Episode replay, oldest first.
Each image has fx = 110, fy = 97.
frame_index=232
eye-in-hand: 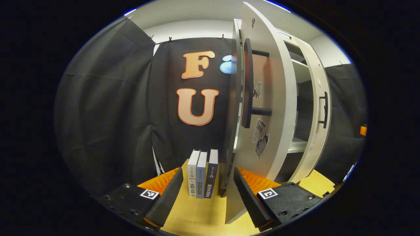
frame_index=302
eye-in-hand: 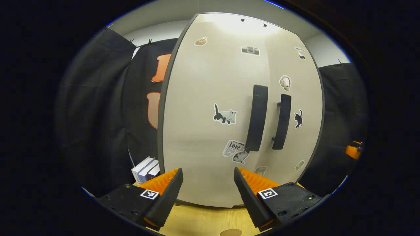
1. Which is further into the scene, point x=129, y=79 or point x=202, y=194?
Point x=129, y=79
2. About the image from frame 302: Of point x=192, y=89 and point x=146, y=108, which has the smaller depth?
Point x=192, y=89
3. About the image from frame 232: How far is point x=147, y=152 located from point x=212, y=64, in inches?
38.0 in
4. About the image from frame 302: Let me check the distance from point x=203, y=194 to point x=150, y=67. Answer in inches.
40.3 in
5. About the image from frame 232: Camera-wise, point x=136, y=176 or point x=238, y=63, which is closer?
Point x=238, y=63
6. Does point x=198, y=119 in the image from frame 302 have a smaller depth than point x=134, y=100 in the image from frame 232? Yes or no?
Yes
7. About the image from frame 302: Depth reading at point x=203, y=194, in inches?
10.6 in
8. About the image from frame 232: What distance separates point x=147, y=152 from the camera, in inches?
27.9 in
